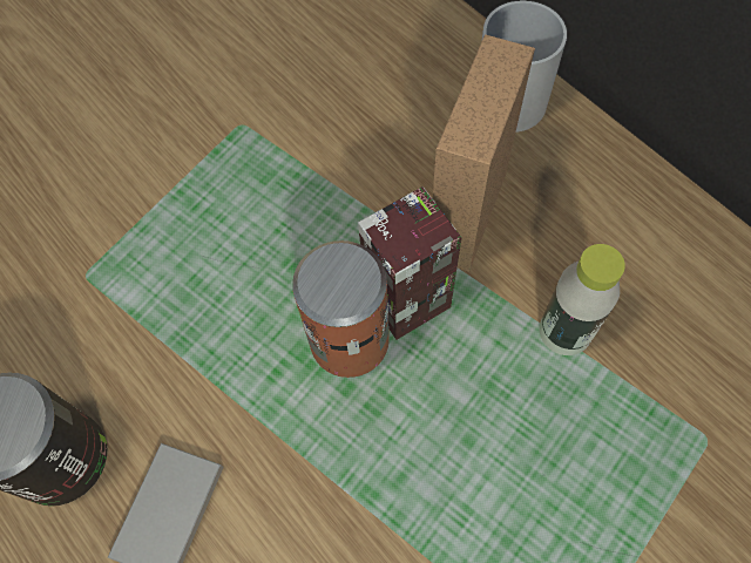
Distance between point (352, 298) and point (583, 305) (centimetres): 16.5
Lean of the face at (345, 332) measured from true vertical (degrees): 0
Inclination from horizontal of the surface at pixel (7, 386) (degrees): 0
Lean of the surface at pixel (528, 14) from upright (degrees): 0
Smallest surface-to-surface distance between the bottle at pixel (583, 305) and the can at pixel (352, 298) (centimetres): 12.6
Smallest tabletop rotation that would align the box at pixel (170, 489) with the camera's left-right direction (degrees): 71
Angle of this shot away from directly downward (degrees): 25
